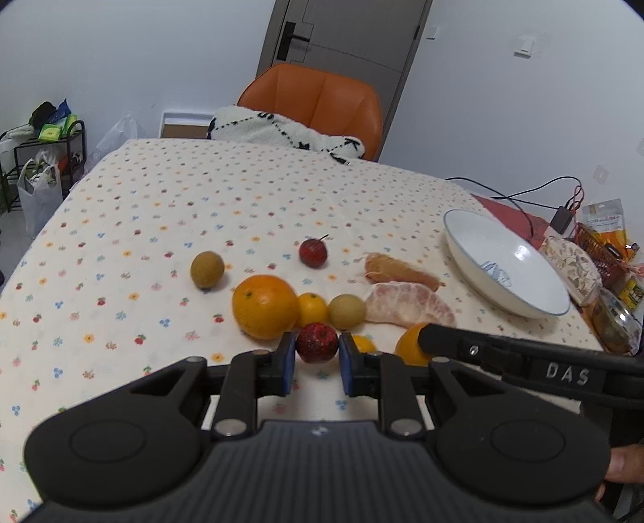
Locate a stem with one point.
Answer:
(324,237)

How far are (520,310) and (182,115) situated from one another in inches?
68.94

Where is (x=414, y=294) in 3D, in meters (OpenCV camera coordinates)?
(0.080, 0.021, 0.241)

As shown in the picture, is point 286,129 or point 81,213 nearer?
point 81,213

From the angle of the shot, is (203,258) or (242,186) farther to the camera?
(242,186)

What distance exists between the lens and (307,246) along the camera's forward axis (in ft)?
0.85

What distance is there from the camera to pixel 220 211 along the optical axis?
0.30 m

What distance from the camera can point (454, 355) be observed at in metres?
0.13

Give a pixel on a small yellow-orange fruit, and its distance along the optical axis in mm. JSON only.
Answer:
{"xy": [312, 309], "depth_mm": 200}

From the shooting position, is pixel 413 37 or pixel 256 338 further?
pixel 413 37

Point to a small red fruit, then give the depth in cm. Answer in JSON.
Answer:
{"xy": [317, 343], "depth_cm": 14.8}

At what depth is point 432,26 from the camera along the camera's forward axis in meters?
1.25

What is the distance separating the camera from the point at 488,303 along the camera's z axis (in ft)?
0.97

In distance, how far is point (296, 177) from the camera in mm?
420

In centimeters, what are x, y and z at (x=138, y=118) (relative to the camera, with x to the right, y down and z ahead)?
(-102.5, -85.2, 131.7)

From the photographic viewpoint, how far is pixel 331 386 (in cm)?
17.8

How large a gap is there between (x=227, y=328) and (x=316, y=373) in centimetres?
6.6

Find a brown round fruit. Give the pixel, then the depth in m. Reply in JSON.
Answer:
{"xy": [346, 311], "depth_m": 0.208}

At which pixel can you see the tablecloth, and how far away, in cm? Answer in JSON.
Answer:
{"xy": [161, 209], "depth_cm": 27.6}

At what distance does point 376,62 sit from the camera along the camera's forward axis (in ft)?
4.78

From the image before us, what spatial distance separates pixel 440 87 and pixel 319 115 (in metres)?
0.87

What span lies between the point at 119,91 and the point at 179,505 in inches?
73.94
